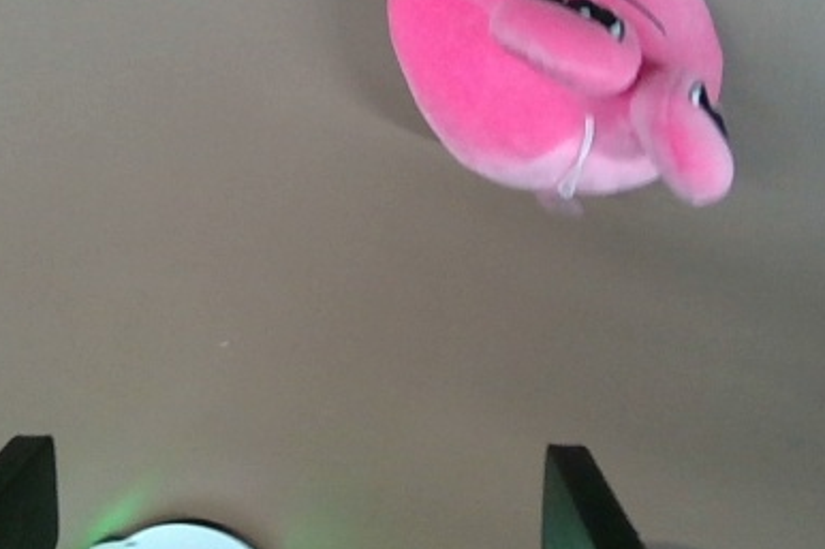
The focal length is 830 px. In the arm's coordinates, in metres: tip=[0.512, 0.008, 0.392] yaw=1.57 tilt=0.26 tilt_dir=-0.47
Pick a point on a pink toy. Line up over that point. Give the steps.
Pink toy: at (556, 45)
Going straight down, the gripper lands at: (405, 94)
Error right in the picture ≈ 0.069 m
Error up in the picture ≈ 0.059 m
Picture right, in the arm's axes = (cos(yaw), sin(yaw)) = (cos(1.57), sin(1.57)) = (0.001, 1.000)
Picture up, in the arm's axes = (-sin(yaw), cos(yaw)) = (-1.000, 0.001)
Move = error right × picture right + error up × picture up = 0.069 × (0.001, 1.000) + 0.059 × (-1.000, 0.001) = (-0.059, 0.069) m
Target = tip + move = (0.512, 0.008) + (-0.059, 0.069) = (0.453, 0.077) m
Length of the move = √((-0.059)² + 0.069²) = 0.091 m
Lined up to begin with (within 0.02 m)? 0.091 ≥ 0.02, so no
